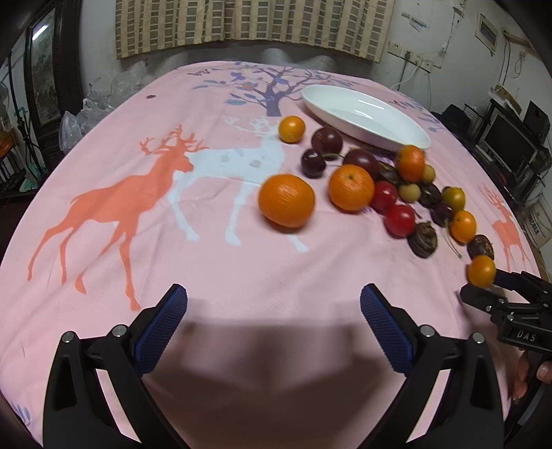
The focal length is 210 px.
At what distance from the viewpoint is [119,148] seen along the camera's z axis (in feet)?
0.727

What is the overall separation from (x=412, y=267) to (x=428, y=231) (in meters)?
0.042

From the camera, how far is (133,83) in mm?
812

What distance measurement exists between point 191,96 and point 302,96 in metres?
0.219

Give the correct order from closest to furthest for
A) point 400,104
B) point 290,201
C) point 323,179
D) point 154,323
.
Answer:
point 154,323, point 290,201, point 323,179, point 400,104

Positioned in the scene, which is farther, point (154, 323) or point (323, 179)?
point (323, 179)

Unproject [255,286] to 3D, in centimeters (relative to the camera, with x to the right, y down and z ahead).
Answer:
(-1.2, 3.9, 13.9)

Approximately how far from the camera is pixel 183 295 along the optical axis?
0.103 meters

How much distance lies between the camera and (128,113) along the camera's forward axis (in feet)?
0.946

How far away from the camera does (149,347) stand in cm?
6.3

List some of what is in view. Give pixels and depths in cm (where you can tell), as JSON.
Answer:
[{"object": "pink deer-print tablecloth", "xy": [138, 193], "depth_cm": 17.5}, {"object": "checked curtain", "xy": [255, 25]}, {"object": "dark-framed mirror", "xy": [45, 69]}]

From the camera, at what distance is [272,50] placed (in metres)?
0.825

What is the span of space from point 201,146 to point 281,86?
32.5cm

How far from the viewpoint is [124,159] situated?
0.683 feet

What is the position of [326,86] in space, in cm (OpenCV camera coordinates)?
(11.5, -30.5, 37.7)

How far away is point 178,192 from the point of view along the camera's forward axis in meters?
0.184

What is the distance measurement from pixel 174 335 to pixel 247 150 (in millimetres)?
206

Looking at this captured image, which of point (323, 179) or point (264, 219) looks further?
point (323, 179)
